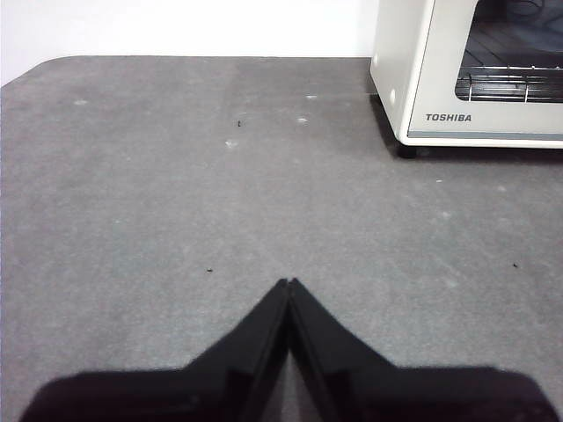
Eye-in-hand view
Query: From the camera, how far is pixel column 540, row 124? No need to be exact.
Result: about 37cm
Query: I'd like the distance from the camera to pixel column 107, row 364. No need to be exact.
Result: about 22cm
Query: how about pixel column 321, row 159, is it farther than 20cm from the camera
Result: yes
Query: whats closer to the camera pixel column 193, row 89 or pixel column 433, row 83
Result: pixel column 433, row 83
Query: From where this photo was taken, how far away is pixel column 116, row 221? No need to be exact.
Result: about 32cm
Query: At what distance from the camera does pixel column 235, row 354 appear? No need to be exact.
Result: about 8cm
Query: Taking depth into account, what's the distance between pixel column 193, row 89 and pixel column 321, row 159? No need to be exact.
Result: about 25cm
